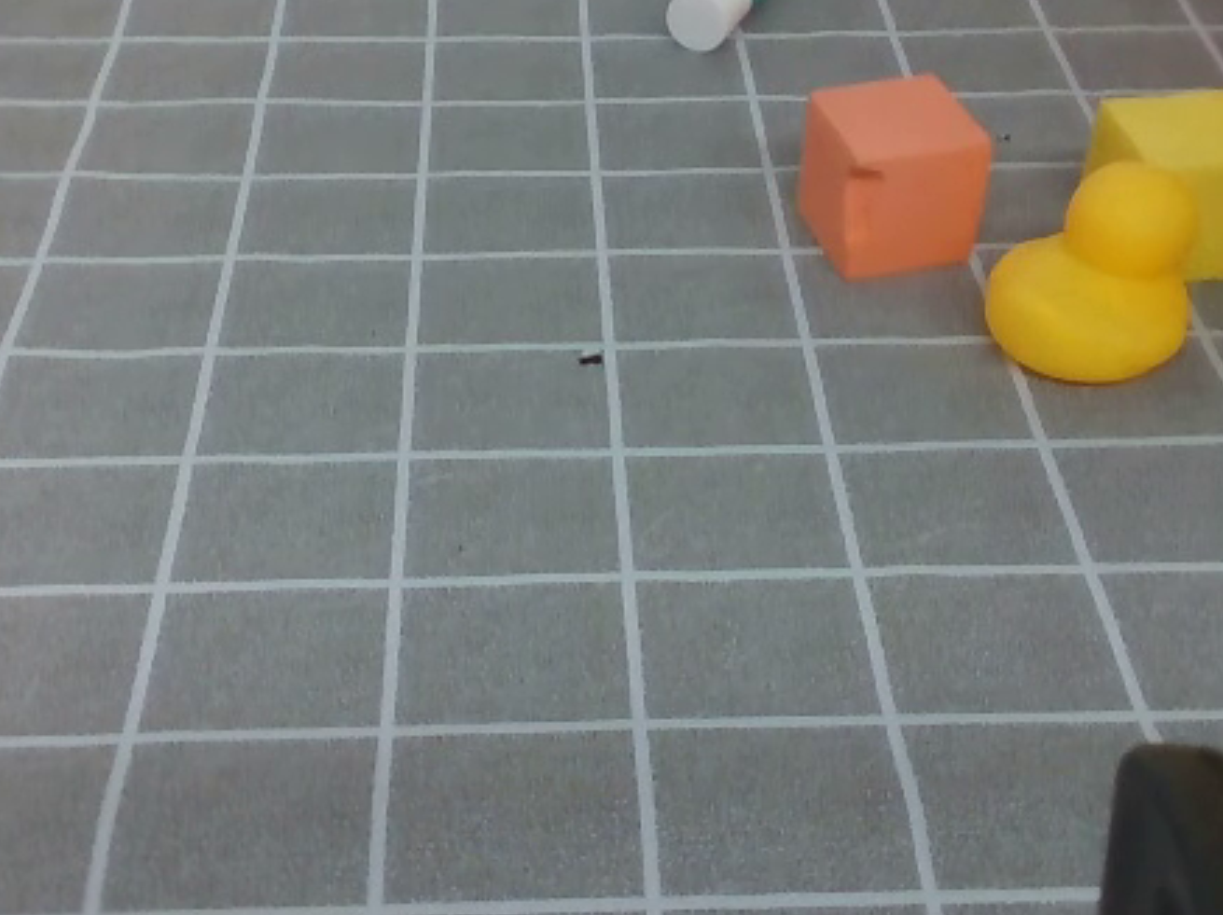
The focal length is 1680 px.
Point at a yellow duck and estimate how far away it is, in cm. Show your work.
Pixel: (1087, 306)
Endpoints: (1080, 382), (1099, 170)
Apparent span = √((1099 − 1080)² + (382 − 170)²) = 213 px
Real span ≈ 5.1 cm
Depth = focal length × real span ÷ apparent span = 1680 × 5.1 ÷ 213 = 40.2 cm
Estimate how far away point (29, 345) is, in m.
0.43
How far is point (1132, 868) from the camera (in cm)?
10.7
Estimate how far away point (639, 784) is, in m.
0.33
